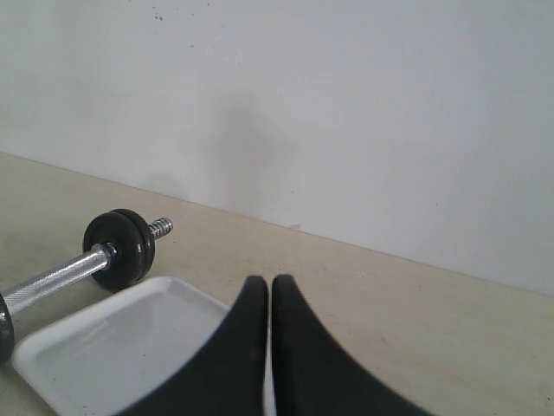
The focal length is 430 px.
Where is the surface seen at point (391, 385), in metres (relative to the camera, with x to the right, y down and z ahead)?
(0.113, 0.190, 0.419)

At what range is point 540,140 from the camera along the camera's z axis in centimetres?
56.2

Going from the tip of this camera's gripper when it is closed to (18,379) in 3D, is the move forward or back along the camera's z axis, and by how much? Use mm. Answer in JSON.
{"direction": "forward", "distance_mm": 256}

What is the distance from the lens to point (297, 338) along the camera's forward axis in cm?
8.3

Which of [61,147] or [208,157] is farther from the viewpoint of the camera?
[61,147]

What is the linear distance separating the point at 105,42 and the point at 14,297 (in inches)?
20.95

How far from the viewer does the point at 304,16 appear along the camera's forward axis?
2.069 ft

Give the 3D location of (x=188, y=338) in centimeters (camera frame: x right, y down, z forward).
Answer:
(-9.1, 15.6, 44.9)

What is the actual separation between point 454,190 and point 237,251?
0.330 meters

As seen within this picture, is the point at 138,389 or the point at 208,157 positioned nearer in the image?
the point at 138,389

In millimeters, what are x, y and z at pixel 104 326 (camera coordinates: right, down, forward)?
(-181, 144, 454)

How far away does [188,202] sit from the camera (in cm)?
81.3

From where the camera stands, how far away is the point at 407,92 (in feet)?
1.988

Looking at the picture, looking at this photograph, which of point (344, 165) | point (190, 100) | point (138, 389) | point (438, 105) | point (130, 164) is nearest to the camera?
point (138, 389)

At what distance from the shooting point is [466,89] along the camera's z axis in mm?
577

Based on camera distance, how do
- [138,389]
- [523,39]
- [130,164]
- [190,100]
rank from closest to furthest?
1. [138,389]
2. [523,39]
3. [190,100]
4. [130,164]

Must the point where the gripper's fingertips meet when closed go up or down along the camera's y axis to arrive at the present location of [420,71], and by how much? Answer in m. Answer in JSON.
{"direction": "up", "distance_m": 0.195}

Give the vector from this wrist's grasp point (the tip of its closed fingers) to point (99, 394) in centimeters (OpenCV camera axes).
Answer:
(-15.0, 14.4, 25.0)

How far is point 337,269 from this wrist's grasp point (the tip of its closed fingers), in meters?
0.522

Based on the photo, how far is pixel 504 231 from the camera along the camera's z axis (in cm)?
61.3

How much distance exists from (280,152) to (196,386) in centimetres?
64.9

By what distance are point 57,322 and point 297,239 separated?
14.92 inches

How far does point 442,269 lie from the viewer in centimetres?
66.4

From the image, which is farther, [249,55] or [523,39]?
[249,55]

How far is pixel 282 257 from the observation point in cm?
64.3

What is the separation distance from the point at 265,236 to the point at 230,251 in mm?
84

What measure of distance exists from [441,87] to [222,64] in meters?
0.342
